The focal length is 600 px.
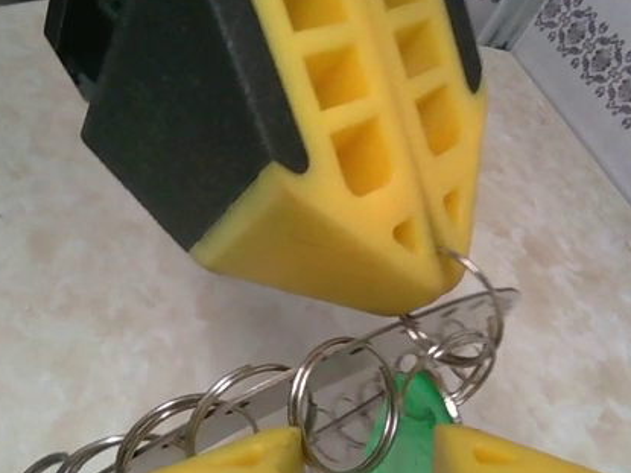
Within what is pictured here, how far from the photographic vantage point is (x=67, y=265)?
1.156 ft

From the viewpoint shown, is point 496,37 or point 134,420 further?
point 496,37

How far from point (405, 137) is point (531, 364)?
394mm

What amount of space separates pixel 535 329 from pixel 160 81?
1.444 ft

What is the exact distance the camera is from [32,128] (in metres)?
0.41

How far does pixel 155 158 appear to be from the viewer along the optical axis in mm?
94

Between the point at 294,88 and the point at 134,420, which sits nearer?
the point at 294,88

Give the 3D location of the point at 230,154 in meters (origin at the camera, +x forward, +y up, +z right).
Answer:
(0.079, 0.011, -0.011)

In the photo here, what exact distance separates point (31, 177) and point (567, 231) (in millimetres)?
469

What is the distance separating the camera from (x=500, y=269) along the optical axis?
497 millimetres

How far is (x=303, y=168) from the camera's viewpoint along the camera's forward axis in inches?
3.00

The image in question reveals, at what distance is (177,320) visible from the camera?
1.164 ft

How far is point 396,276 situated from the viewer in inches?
3.53

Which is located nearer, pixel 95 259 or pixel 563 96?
pixel 95 259

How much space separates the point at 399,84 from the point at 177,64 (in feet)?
0.11

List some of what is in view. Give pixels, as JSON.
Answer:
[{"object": "keyring", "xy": [481, 309]}]

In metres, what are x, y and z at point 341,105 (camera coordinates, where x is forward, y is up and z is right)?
(0.081, 0.018, 0.004)

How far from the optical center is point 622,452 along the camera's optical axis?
414mm
